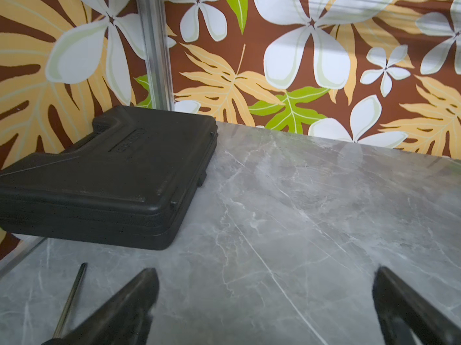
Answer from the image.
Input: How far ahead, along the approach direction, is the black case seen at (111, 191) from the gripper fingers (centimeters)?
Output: 12.0 cm
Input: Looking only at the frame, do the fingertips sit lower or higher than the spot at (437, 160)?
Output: Lower
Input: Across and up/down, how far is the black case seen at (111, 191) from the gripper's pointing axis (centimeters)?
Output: Left by 15.2 cm, down by 3.9 cm
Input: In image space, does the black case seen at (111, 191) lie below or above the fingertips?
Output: Above
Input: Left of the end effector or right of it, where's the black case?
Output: Left
